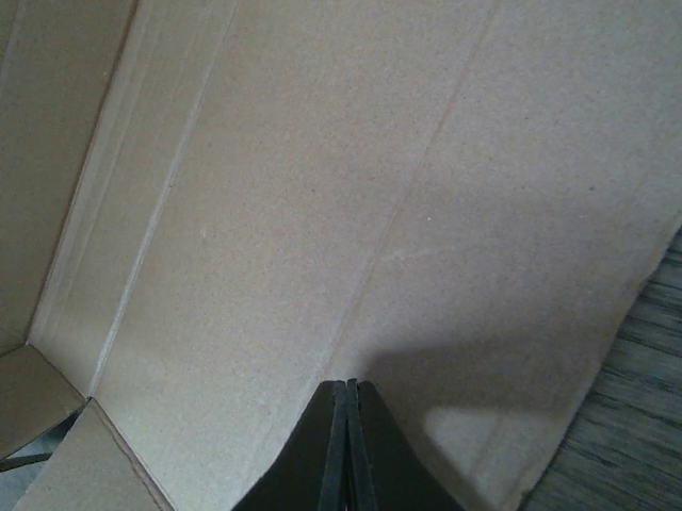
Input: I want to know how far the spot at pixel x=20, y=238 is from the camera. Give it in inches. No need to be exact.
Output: About 7 inches from the camera.
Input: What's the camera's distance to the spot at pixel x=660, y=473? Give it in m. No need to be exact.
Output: 0.07 metres, roughly.
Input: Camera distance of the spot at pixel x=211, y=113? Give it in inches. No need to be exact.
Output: That's 5 inches.
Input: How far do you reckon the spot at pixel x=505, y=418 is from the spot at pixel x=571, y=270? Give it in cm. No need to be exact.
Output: That's roughly 3 centimetres.
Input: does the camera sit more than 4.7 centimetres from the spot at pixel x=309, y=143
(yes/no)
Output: yes
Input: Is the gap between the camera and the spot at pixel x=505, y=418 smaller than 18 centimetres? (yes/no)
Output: yes
